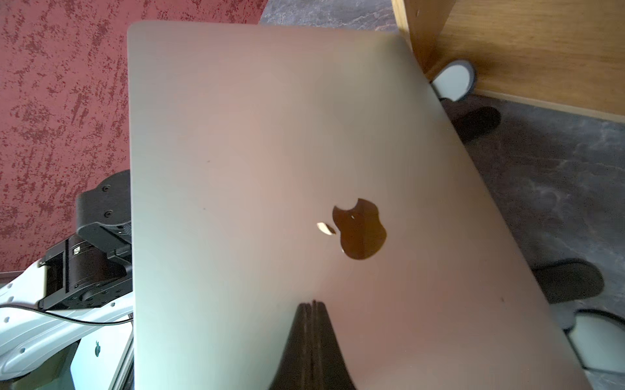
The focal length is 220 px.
- Compare the depth of point x=205, y=216 and point x=499, y=25. Which is farther? Return JSON.
- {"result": "point x=499, y=25"}
- how far away is point x=83, y=160 from the camera in this shot
Use cm. A rough figure will do. Return JSON.
- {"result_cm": 47}
- Compare point x=145, y=179 with point x=194, y=15: which one is closer to the camera? Return JSON.
- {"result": "point x=145, y=179"}
- Which is at less depth: point x=199, y=326 or point x=230, y=87? Return JSON.
- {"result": "point x=199, y=326"}
- Not the pixel distance, the real one: how far is point x=205, y=216 from point x=199, y=326? Use cm. A rough figure will do. Return JSON.
- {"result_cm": 4}
